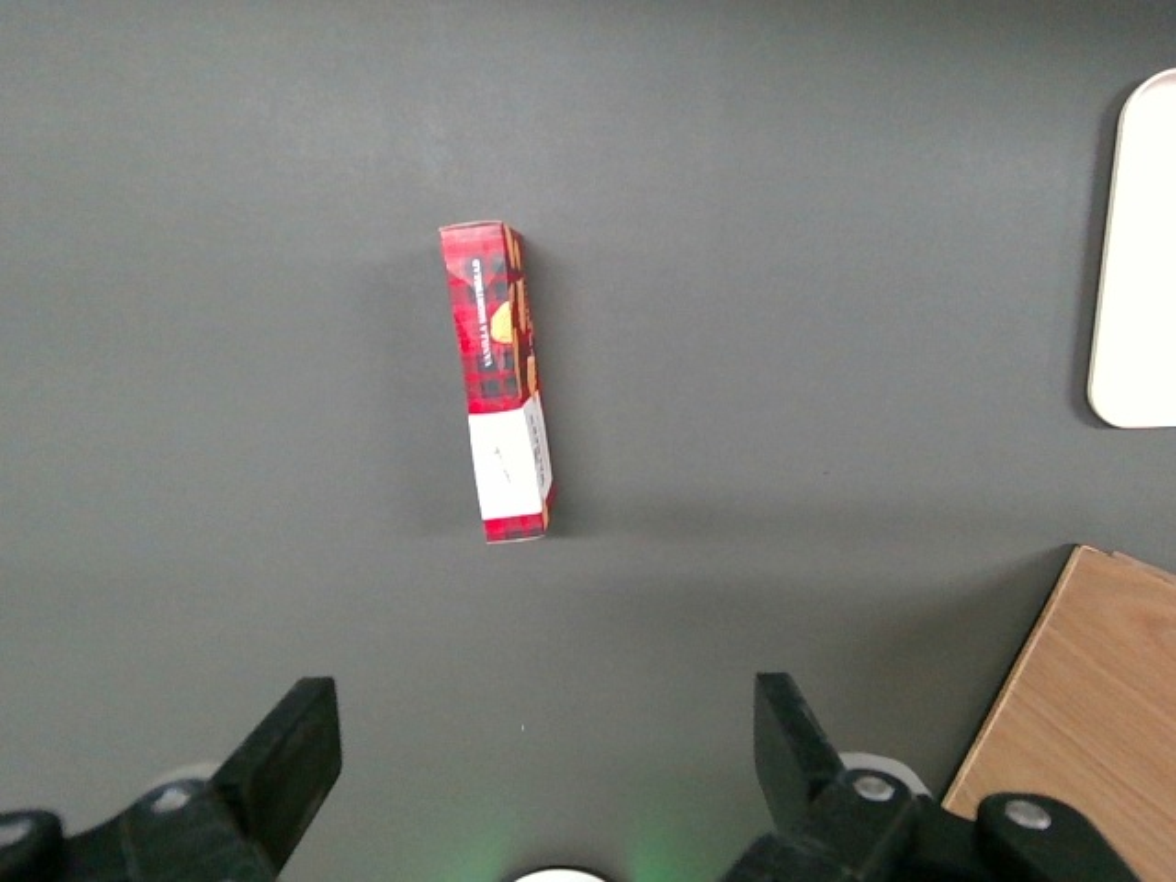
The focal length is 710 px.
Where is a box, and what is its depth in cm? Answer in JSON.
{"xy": [502, 379], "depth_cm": 46.7}
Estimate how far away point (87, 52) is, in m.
0.515
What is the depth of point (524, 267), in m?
0.550
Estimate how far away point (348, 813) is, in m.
0.650
